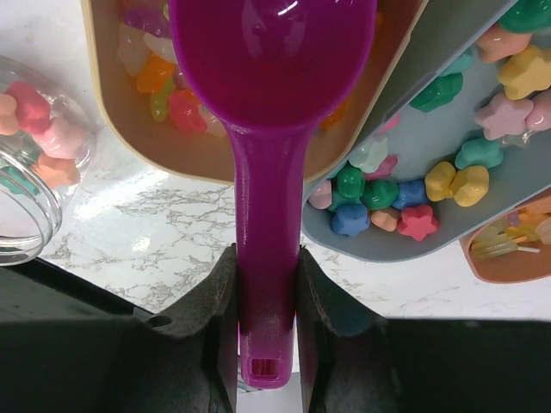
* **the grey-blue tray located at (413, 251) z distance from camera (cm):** 21.3
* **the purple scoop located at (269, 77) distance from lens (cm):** 8.3
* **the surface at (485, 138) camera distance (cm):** 18.2
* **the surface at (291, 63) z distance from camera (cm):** 8.3
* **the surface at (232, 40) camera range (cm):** 8.1
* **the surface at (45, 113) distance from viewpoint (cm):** 15.8
